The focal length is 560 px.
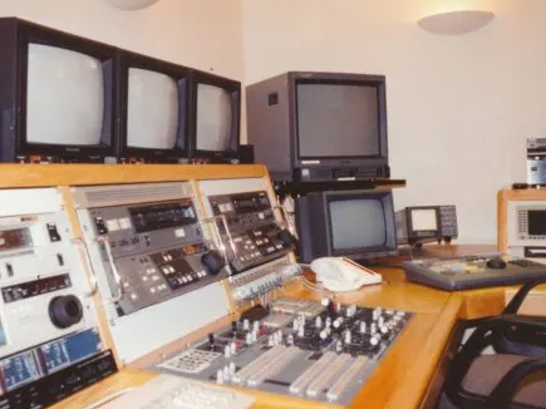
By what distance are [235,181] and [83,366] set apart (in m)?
0.91

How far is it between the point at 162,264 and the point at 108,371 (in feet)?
1.10

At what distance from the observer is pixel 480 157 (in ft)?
10.4

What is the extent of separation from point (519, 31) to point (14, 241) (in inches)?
116

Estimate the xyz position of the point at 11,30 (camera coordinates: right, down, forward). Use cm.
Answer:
(-57, -38, 119)

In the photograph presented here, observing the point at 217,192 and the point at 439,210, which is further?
the point at 439,210

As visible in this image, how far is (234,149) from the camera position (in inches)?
81.8

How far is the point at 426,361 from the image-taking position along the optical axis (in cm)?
123

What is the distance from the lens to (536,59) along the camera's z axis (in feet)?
10.0

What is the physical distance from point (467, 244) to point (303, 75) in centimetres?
148

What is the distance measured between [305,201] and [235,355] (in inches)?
47.4

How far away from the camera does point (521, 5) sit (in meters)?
3.07

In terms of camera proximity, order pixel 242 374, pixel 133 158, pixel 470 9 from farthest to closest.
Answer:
1. pixel 470 9
2. pixel 133 158
3. pixel 242 374

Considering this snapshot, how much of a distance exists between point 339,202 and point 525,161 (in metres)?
1.35

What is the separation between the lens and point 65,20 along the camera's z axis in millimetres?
2419

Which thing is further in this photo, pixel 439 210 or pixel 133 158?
pixel 439 210

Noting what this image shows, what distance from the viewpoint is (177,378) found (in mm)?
1026

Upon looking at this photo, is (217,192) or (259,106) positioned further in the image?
(259,106)

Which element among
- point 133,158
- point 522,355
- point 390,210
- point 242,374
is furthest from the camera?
point 390,210

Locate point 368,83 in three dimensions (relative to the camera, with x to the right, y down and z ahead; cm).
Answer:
(44, -56, 256)

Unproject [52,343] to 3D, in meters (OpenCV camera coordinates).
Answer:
(-0.41, 0.26, 1.05)

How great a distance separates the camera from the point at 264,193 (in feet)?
6.62

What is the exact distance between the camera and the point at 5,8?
84.9 inches
